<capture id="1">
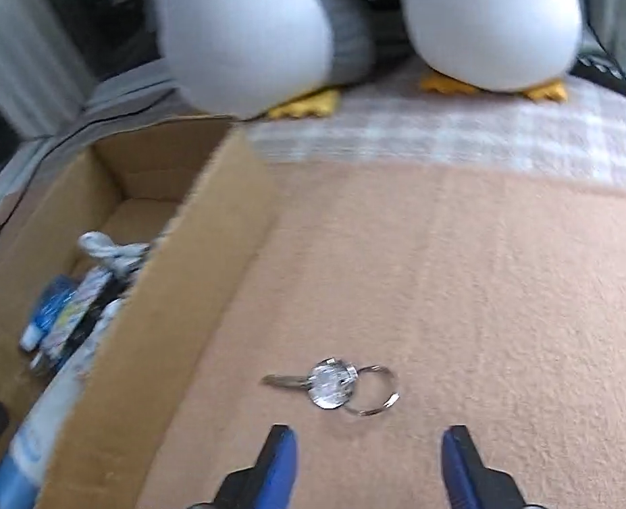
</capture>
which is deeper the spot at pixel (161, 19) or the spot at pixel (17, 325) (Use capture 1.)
The spot at pixel (161, 19).

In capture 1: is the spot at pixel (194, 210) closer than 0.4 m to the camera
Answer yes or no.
Yes.

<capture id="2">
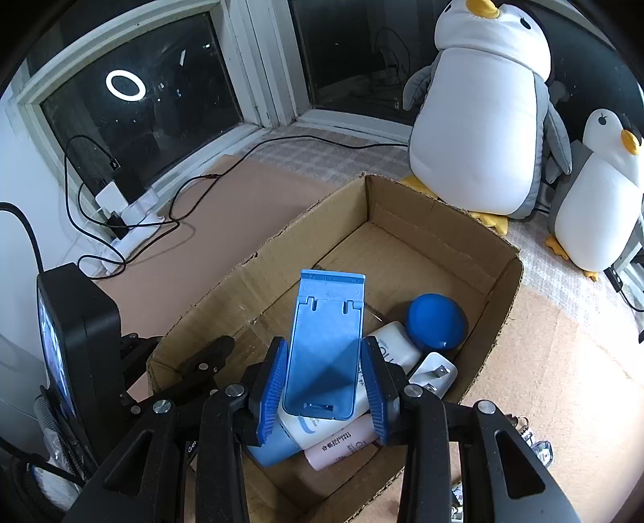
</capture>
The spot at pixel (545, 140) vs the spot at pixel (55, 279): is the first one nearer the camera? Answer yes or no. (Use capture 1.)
Yes.

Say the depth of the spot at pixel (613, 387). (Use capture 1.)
0.127 m.

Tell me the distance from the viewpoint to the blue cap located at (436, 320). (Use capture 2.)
0.176 m.

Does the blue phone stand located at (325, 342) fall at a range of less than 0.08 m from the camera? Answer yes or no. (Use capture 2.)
No.

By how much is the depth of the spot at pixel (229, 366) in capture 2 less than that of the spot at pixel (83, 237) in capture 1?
0.069 m.

